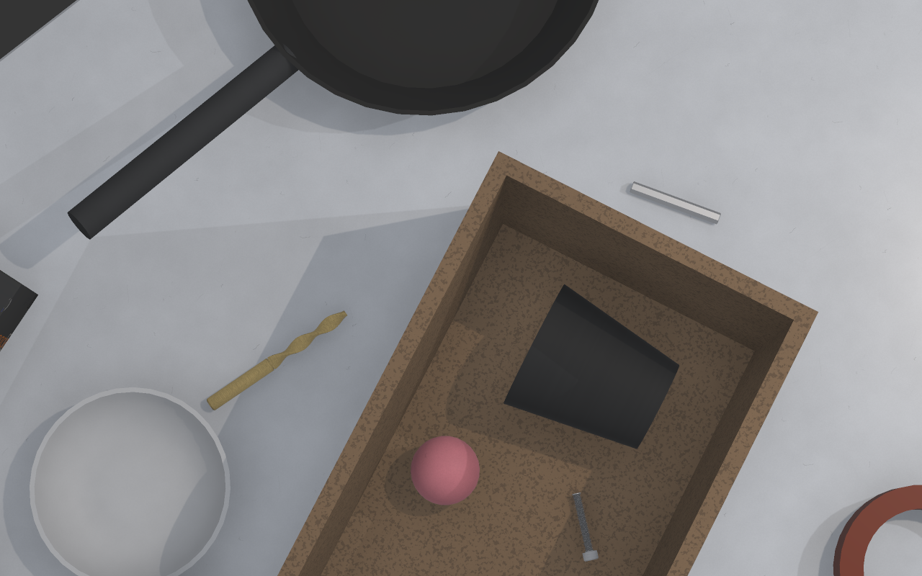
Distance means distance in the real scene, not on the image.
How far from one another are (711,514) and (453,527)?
22.0cm

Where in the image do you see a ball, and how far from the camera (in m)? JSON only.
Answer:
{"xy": [445, 470], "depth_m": 1.282}

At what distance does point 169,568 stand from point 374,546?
12.8 centimetres

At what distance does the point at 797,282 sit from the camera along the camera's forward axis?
1342mm

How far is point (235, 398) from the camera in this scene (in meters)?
1.335

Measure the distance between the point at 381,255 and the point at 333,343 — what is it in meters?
0.064

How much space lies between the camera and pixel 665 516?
4.330ft

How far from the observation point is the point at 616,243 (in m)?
1.214

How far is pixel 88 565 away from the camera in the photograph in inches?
51.28

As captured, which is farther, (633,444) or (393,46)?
(393,46)

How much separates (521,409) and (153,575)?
250 mm

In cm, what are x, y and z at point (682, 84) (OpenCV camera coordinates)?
(14.3, -13.2, 136.0)

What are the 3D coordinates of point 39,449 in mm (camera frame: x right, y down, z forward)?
(-262, 100, 1304)

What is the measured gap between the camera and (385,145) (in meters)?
1.356

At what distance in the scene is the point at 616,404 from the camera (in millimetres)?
1259

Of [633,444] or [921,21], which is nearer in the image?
[633,444]

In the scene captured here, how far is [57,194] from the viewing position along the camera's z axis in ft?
4.441
